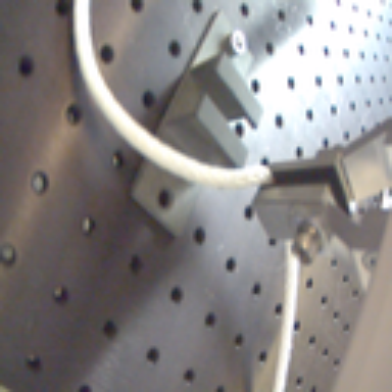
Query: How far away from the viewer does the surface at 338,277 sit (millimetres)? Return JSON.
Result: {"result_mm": 240}
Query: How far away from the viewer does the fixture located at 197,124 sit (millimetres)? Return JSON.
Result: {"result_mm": 124}
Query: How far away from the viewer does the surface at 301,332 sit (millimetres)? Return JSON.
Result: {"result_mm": 211}
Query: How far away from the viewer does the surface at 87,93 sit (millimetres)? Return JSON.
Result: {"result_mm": 123}
